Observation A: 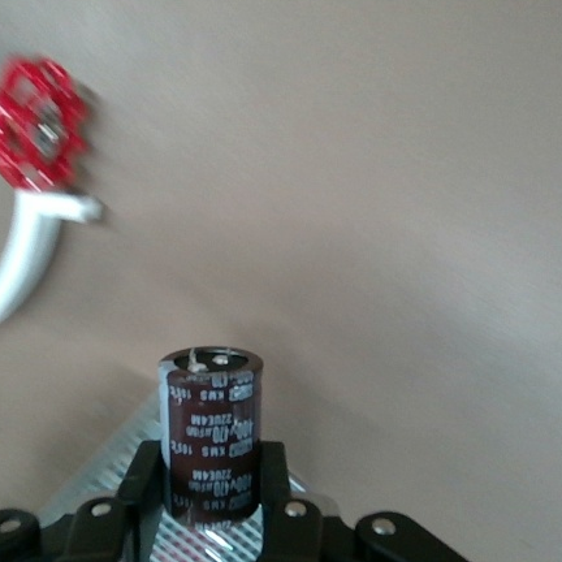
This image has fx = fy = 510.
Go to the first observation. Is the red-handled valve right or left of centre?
left
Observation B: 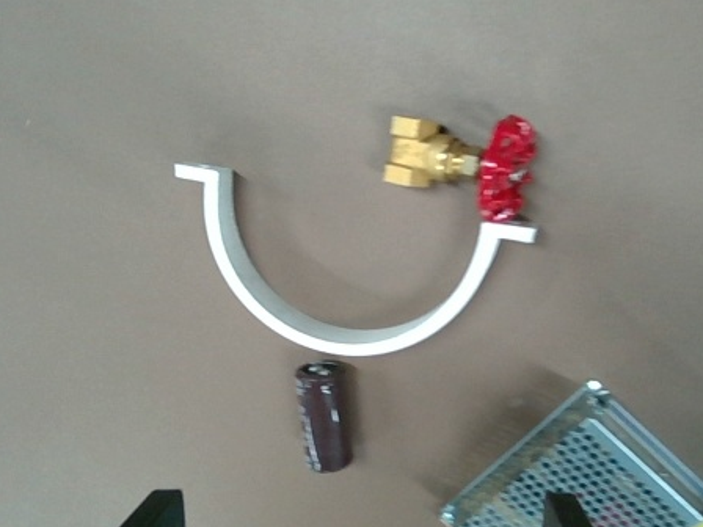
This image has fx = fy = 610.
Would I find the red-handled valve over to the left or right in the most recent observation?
right
